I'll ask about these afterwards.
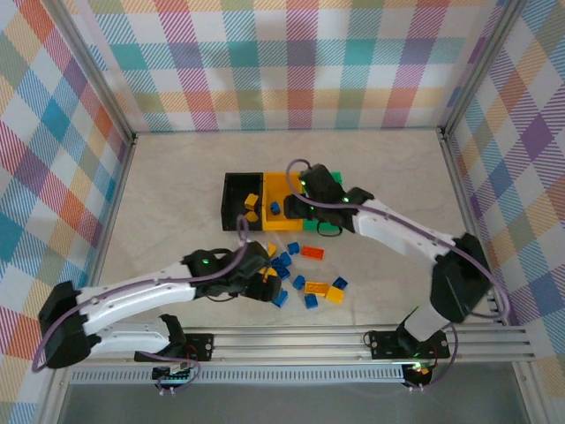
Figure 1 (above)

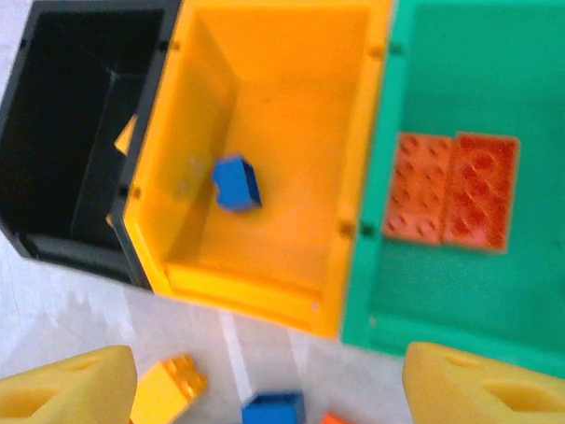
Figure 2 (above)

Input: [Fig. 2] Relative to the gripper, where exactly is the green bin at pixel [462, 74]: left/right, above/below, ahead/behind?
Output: To bring the fingertips to the green bin at pixel [462, 74], the gripper must move 11.7cm to the right, 5.7cm up and 16.7cm forward.
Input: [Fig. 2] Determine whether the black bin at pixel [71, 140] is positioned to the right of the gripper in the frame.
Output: No
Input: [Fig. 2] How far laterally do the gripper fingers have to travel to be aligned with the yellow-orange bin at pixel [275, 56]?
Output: Taken left-right from the claw, the yellow-orange bin at pixel [275, 56] is located 0.6cm to the right.
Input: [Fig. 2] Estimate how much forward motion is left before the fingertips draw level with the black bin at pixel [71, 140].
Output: Along the gripper's pointing direction, the black bin at pixel [71, 140] lies ahead of the fingertips by 22.4cm.
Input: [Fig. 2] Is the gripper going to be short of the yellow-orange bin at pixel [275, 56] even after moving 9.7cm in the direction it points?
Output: Yes
